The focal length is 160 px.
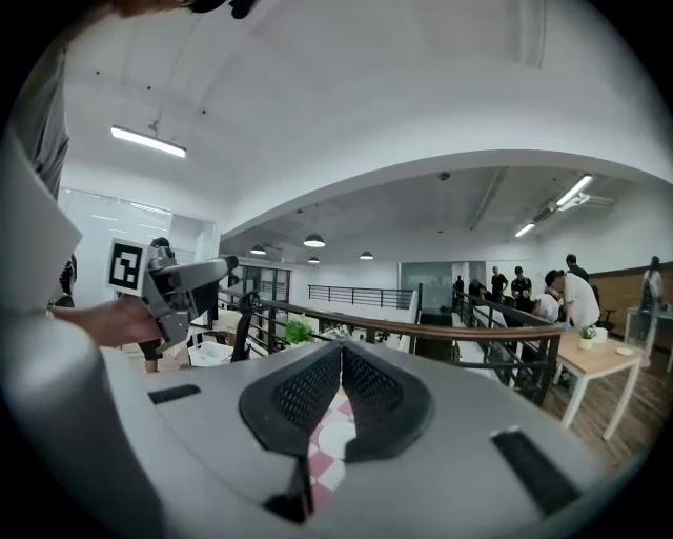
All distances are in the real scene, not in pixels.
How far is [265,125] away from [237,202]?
61.07 inches

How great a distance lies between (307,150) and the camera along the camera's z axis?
169.5cm

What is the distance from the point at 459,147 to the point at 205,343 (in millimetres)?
2526

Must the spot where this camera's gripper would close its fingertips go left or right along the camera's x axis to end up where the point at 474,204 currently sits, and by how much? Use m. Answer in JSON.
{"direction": "right", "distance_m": 3.675}

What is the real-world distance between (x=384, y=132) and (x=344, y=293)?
668.4 centimetres

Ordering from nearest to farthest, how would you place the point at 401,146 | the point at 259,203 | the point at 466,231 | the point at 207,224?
1. the point at 401,146
2. the point at 259,203
3. the point at 207,224
4. the point at 466,231

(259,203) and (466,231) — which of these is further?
(466,231)

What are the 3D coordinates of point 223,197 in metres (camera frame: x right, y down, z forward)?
(-2.649, -1.528, 2.882)

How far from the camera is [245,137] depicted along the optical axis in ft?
7.098

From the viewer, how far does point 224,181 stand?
2.845m

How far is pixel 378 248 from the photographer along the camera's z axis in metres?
6.559

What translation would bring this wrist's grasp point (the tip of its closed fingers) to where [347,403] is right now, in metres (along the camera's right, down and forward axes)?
(0.027, 0.529, 0.443)

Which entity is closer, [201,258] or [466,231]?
[201,258]

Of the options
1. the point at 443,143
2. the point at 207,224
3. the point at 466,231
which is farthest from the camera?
the point at 466,231

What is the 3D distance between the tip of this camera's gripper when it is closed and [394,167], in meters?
1.350

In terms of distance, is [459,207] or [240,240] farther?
[240,240]

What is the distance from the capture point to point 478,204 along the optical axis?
3.453 meters

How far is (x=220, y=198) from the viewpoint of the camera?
2.825 metres

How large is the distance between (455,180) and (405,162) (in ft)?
9.404

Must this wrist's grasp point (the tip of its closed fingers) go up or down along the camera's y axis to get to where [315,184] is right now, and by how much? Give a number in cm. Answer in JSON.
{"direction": "up", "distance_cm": 87.7}

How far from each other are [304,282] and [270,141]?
6.388 m

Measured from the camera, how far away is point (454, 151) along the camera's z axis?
2.703 ft

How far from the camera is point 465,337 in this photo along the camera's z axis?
0.769m

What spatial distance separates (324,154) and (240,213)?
196.5 cm

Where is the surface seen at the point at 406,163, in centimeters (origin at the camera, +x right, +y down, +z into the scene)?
(47.8, -77.0, 102.7)

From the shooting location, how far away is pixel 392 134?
1.098 meters

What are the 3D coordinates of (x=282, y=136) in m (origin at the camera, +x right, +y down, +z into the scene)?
(-1.008, -2.167, 2.123)
